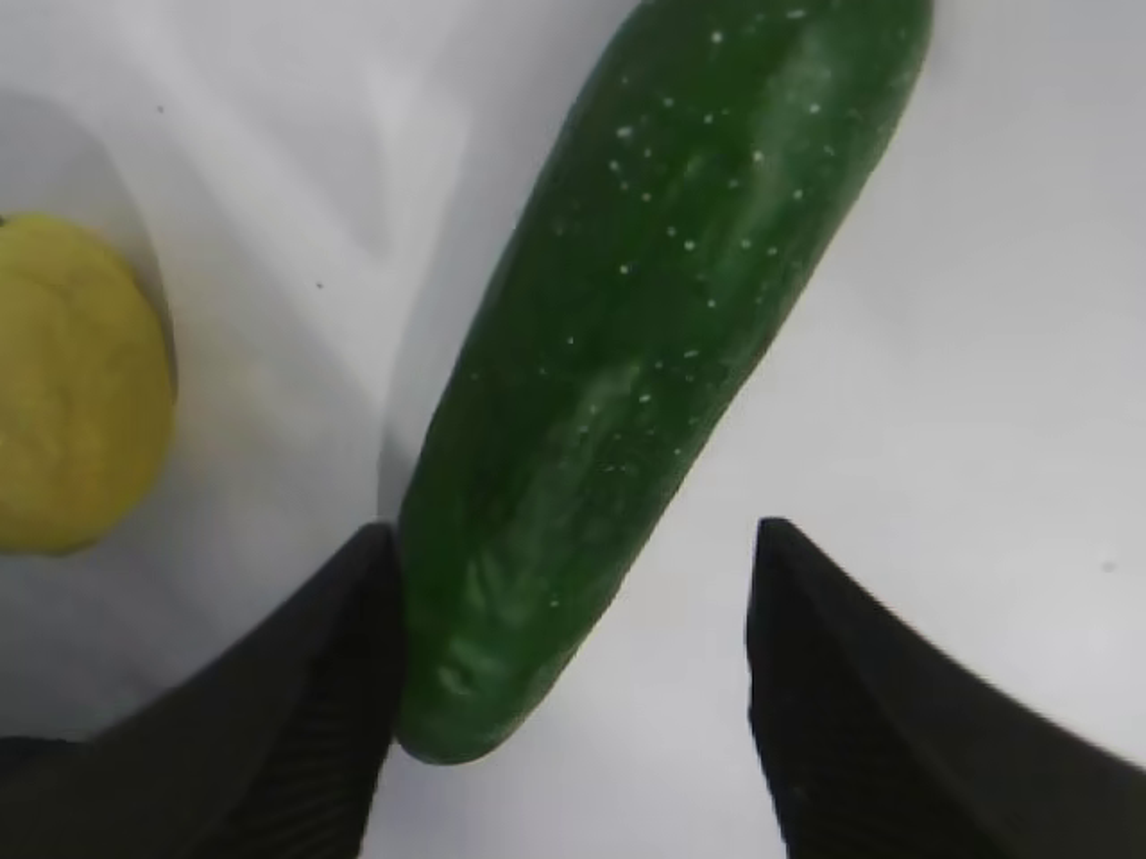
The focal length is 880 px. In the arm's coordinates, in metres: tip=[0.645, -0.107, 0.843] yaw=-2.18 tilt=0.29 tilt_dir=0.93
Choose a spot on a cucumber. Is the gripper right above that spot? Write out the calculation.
Cucumber: at (645, 340)
Spot straight below the gripper: (601, 509)
Error right in the picture ≈ 0.005 m
Error up in the picture ≈ 0.028 m
Picture right, in the arm's axes = (cos(yaw), sin(yaw)) = (cos(-2.18), sin(-2.18)) = (-0.572, -0.820)
Picture up, in the arm's axes = (-sin(yaw), cos(yaw)) = (0.820, -0.572)
Move = error right · picture right + error up · picture up = 0.005 · (-0.572, -0.820) + 0.028 · (0.820, -0.572) = (0.020, -0.020) m
Goal = tip + move = (0.645, -0.107) + (0.020, -0.020) = (0.665, -0.127) m
Length of the move = √(0.020² + (-0.020)²) = 0.028 m
Lined up (within 0.02 m)? 0.028 ≥ 0.02, so no
